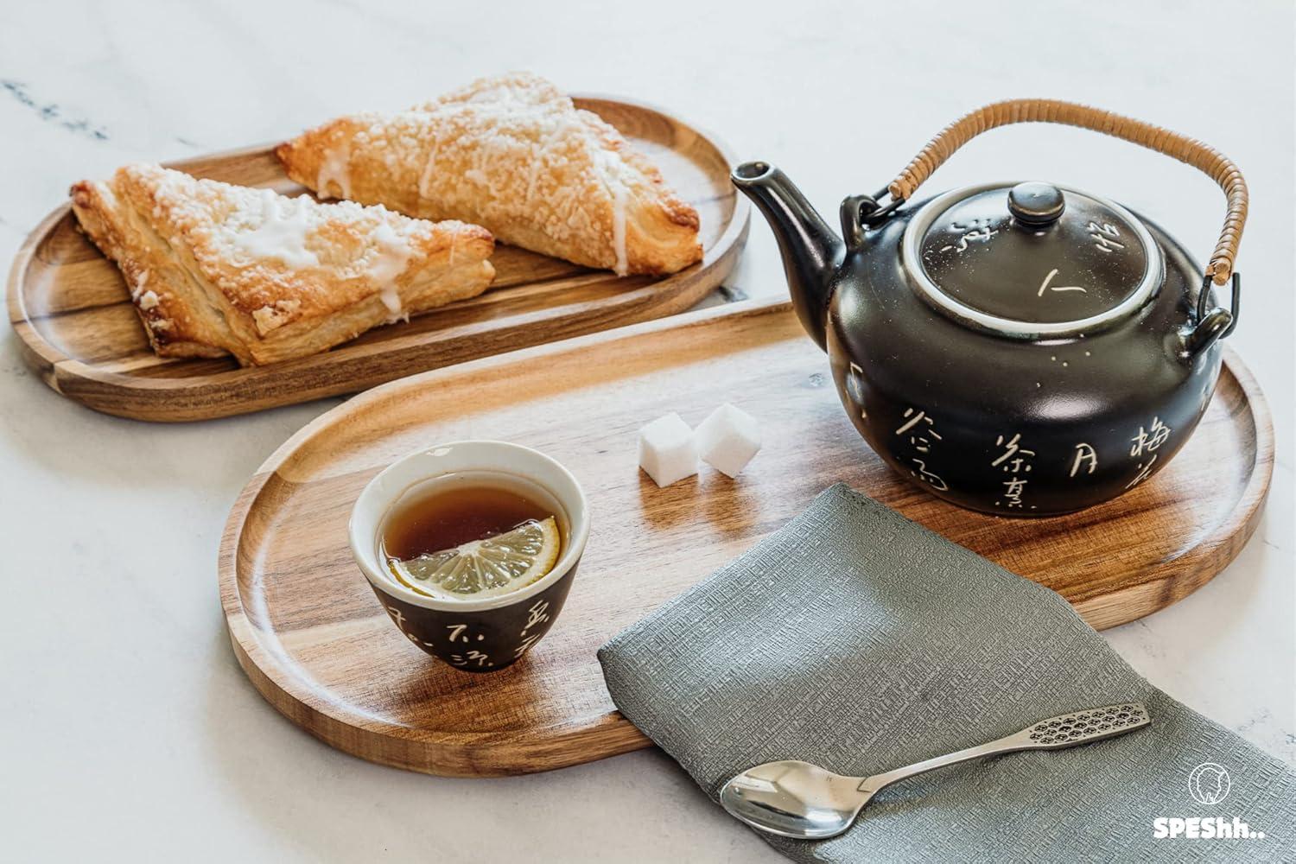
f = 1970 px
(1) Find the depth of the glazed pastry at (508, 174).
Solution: 80.9 centimetres.
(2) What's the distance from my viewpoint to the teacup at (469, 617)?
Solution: 58.2 centimetres.
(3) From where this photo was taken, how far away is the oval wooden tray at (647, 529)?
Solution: 67.2 centimetres.
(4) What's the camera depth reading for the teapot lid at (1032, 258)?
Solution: 61.8 centimetres.
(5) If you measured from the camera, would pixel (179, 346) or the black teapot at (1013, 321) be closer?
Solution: The black teapot at (1013, 321).
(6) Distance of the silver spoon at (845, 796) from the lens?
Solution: 57.4 centimetres.
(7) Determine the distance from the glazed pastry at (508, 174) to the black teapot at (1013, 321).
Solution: 27.0 centimetres.
